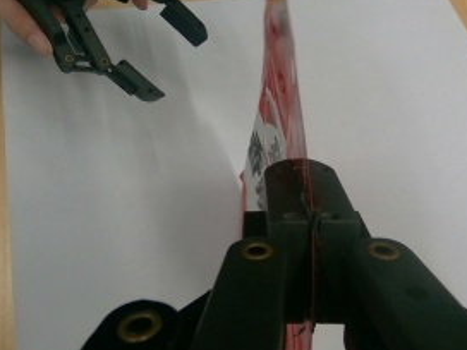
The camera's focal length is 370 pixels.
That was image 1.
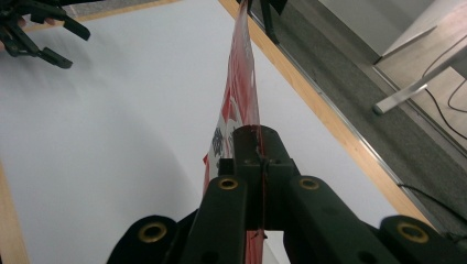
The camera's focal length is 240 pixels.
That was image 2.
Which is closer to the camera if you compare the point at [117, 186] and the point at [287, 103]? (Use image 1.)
Depth-wise, of the point at [117, 186] and the point at [287, 103], the nearer is the point at [287, 103].

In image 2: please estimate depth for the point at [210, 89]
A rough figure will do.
Relative to the camera, the point at [210, 89] sits at a depth of 468 mm.

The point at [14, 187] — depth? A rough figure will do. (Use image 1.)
In camera coordinates, the point at [14, 187] has a depth of 324 mm.

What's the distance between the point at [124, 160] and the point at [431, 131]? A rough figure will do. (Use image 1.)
A straight line from the point at [124, 160] to the point at [431, 131] would be 299 mm long.

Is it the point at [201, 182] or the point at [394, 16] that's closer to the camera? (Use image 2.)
Of the point at [394, 16] and the point at [201, 182], the one nearer the lens is the point at [201, 182].

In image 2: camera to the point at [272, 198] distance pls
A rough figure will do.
The point at [272, 198] is at a depth of 80 mm.

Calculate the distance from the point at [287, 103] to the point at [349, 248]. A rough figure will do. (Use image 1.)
The distance from the point at [287, 103] to the point at [349, 248] is 60 mm.

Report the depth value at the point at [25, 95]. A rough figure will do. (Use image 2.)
The point at [25, 95] has a depth from the camera of 391 mm.

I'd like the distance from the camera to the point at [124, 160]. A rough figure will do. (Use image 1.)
Relative to the camera, the point at [124, 160] sits at a depth of 337 mm.

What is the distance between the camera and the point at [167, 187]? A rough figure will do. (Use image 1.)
The point at [167, 187] appears at a camera distance of 330 mm.

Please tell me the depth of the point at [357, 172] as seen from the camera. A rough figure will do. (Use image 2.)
The distance between the lens and the point at [357, 172] is 447 mm.

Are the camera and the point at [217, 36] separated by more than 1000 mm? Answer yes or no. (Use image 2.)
No

